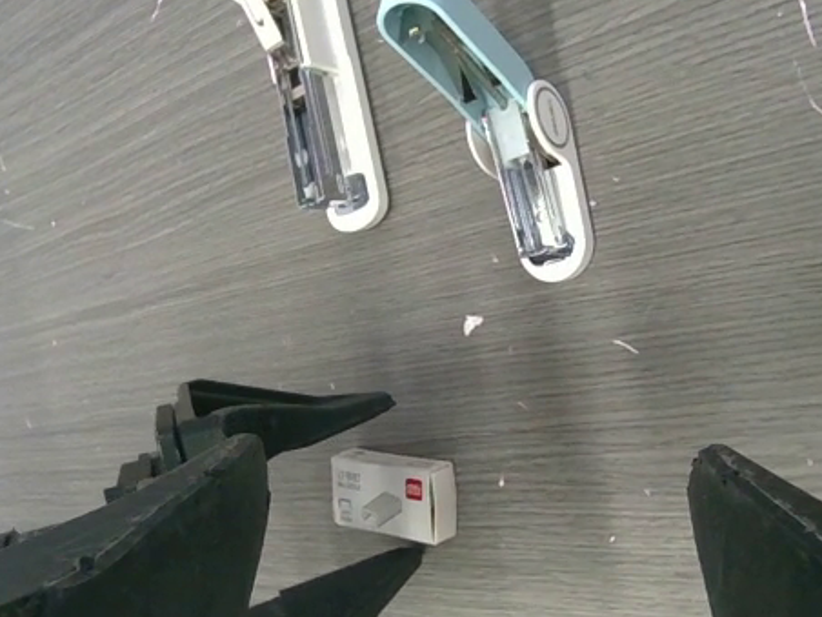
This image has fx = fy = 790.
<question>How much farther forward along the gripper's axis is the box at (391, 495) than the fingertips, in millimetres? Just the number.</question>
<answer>83</answer>
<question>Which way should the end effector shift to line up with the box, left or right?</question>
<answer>left</answer>
